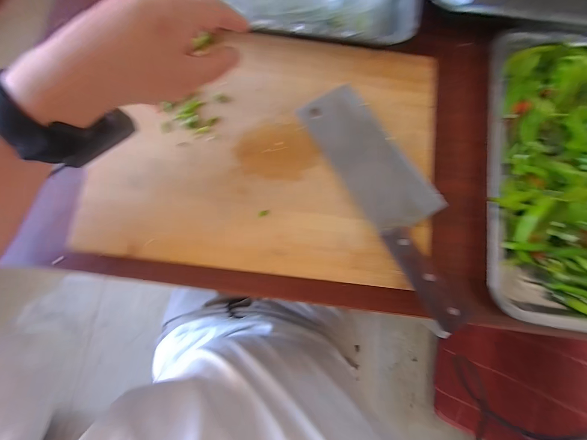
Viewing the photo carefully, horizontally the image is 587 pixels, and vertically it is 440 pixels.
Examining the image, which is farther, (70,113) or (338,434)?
(338,434)

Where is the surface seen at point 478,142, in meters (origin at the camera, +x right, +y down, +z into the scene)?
(0.235, -0.098, 0.318)

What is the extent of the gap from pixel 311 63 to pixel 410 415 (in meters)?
1.25

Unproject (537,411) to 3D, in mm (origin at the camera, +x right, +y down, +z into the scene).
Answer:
(798, 624, 816)

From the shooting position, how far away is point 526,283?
0.31 meters

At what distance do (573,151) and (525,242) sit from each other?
138 mm

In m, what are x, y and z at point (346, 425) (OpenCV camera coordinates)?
(0.054, 0.208, 0.253)

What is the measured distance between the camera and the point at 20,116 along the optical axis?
16.3 cm

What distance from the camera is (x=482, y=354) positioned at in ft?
3.05

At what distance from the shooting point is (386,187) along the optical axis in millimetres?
293

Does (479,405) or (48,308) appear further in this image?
(48,308)

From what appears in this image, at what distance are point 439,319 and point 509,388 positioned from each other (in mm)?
980

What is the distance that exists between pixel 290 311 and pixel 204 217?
0.30 meters

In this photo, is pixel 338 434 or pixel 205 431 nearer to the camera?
pixel 205 431

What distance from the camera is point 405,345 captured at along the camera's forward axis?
1.02 metres

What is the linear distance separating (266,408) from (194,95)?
1.167 feet

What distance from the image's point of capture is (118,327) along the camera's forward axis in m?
1.02

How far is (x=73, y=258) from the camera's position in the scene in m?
0.28

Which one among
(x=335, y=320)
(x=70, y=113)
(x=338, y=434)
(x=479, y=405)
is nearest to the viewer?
(x=70, y=113)

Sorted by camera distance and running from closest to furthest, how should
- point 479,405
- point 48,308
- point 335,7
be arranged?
point 335,7 < point 479,405 < point 48,308

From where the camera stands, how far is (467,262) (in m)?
0.31

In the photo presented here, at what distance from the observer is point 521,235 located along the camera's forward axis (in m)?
0.29

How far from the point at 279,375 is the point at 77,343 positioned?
1160 mm
